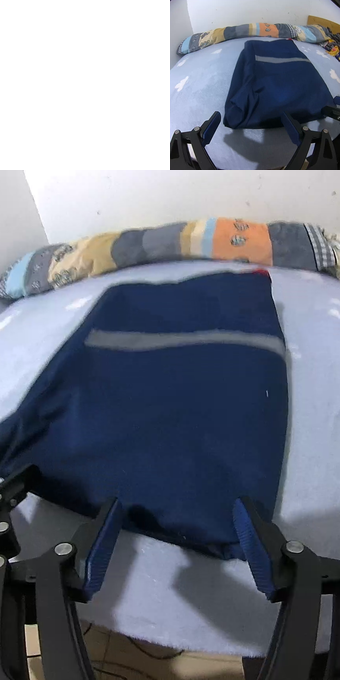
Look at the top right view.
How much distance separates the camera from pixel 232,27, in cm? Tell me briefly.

Measured from the camera, pixel 232,27 is 57.5 cm away.

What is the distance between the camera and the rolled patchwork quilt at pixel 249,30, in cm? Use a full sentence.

The rolled patchwork quilt at pixel 249,30 lies at roughly 58.4 cm from the camera.

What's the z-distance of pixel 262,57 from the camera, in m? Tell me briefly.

The depth of pixel 262,57 is 0.223 m.

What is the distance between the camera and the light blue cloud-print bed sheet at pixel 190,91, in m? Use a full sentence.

The estimated depth of the light blue cloud-print bed sheet at pixel 190,91 from the camera is 0.219 m.

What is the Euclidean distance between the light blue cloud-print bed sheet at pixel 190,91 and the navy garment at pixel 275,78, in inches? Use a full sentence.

Going straight from the light blue cloud-print bed sheet at pixel 190,91 to the navy garment at pixel 275,78 covers 10.8 in.

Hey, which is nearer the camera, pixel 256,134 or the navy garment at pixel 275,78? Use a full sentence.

Of pixel 256,134 and the navy garment at pixel 275,78, the one in front from the camera's view is pixel 256,134.

